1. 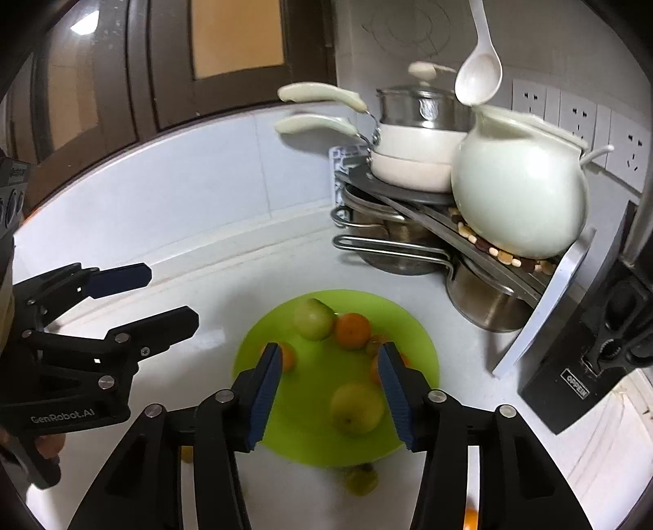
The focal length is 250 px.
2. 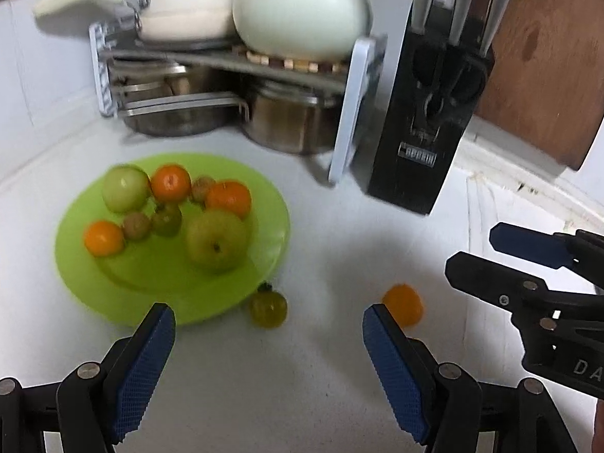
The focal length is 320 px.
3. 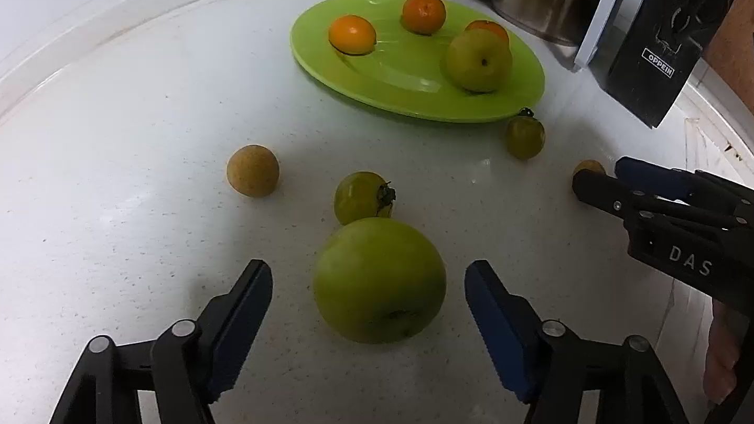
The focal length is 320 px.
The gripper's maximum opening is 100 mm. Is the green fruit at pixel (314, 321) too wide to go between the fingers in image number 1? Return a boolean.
false
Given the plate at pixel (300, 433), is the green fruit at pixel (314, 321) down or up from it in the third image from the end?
up
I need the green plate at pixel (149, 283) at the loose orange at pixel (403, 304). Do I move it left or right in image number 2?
right
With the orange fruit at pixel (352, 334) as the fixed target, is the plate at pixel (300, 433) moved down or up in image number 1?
up
